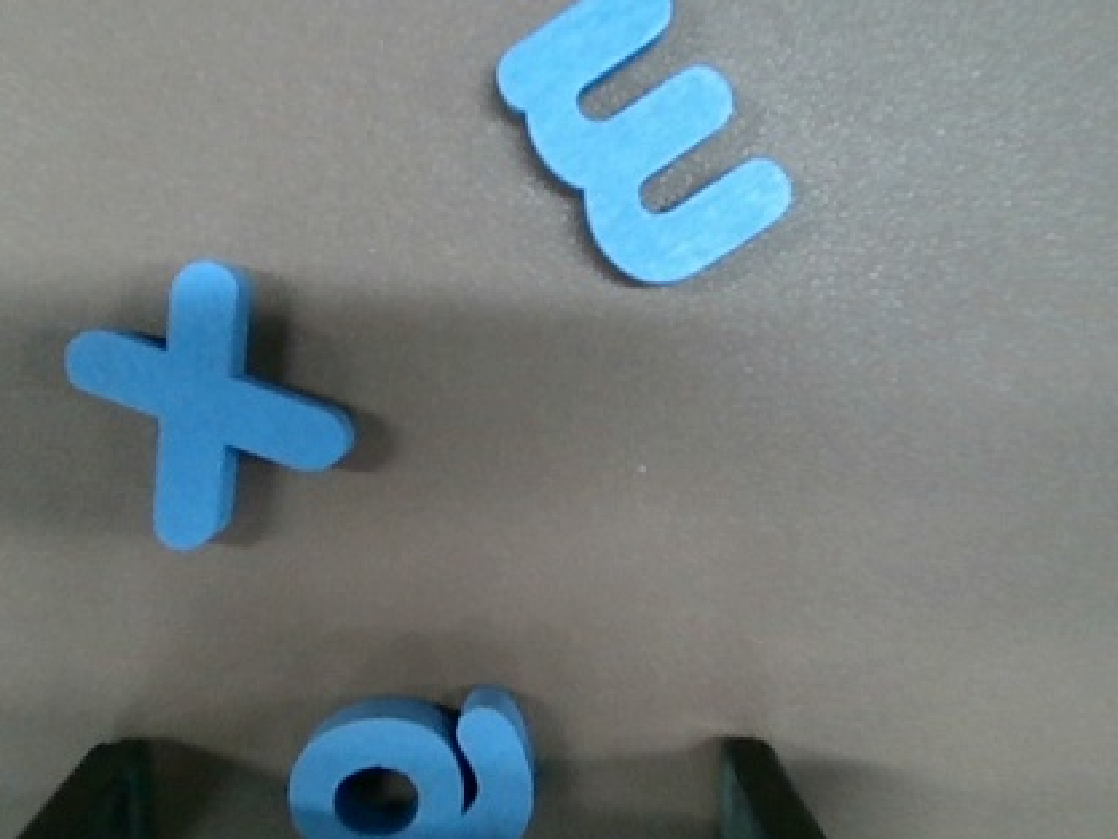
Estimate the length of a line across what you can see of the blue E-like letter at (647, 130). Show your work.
Actual size ≈ 2.4 cm
Edges: (564, 183), (727, 80)
Size in pixels = √((727 - 564)² + (183 - 80)²) = 193 px
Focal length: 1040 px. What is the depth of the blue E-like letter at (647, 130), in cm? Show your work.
Distance = focal length × actual size / size in pixels = 1040 × 2.4 / 193 = 12.9 cm
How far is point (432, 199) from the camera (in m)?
0.14
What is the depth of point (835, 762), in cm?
14.2
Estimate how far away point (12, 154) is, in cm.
13.7
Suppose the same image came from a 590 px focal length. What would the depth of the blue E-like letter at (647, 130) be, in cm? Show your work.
Distance = focal length × actual size / size in pixels = 590 × 2.4 / 193 = 7.3 cm
